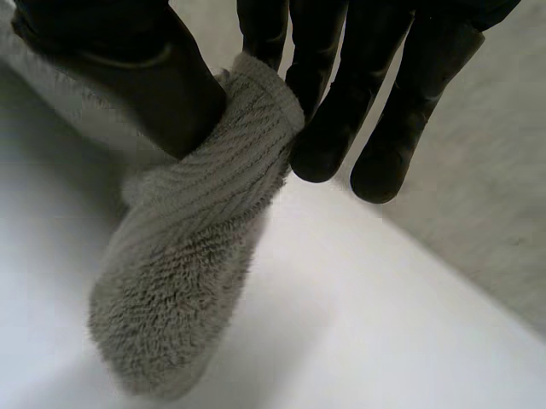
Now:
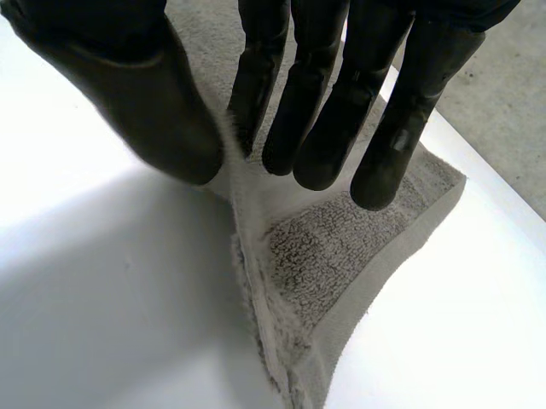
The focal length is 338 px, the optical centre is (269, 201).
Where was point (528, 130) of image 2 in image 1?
[469, 228]
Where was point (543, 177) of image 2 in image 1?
[496, 270]
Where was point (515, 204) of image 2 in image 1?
[479, 302]
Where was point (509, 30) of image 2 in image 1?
[428, 144]
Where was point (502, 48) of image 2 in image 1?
[427, 159]
